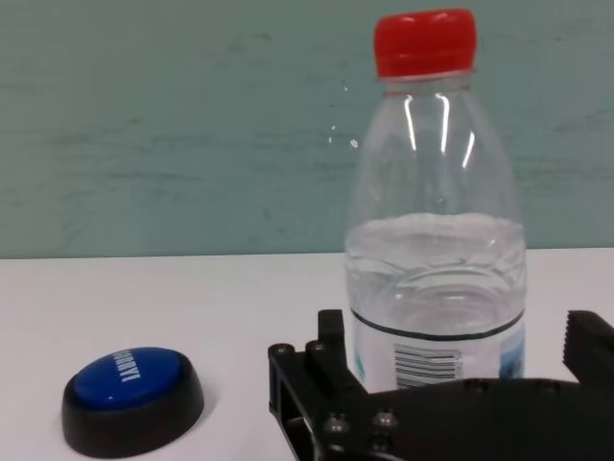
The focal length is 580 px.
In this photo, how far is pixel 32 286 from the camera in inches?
25.71

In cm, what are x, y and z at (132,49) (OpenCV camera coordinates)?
(-20.0, -20.7, 64.1)

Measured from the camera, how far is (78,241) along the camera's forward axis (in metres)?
0.729

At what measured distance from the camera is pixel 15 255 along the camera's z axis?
752 millimetres

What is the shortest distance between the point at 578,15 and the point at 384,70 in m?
0.470

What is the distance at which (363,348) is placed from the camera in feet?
0.701

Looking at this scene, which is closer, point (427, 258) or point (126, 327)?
point (427, 258)

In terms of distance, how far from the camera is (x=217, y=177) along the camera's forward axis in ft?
2.209

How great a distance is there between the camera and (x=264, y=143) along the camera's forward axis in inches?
25.70

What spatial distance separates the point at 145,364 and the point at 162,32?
404 mm

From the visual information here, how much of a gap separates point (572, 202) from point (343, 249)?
0.827 ft

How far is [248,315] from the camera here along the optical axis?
1.753ft

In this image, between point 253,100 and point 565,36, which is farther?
point 253,100

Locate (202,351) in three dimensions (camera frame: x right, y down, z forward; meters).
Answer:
(-0.091, 0.092, 0.472)

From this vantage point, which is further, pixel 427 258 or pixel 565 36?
pixel 565 36

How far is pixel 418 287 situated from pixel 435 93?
0.064m

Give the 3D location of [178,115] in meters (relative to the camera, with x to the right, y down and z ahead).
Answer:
(-0.154, -0.138, 0.657)

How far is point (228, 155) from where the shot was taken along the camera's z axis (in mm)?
663

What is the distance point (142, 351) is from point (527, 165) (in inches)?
17.27

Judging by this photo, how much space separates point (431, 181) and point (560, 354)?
0.288 meters

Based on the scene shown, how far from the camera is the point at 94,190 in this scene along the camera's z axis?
2.305 feet

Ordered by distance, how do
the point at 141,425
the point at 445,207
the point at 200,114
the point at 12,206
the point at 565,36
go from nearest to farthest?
the point at 445,207
the point at 141,425
the point at 565,36
the point at 200,114
the point at 12,206

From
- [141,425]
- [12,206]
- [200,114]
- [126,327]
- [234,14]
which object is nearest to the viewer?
[141,425]
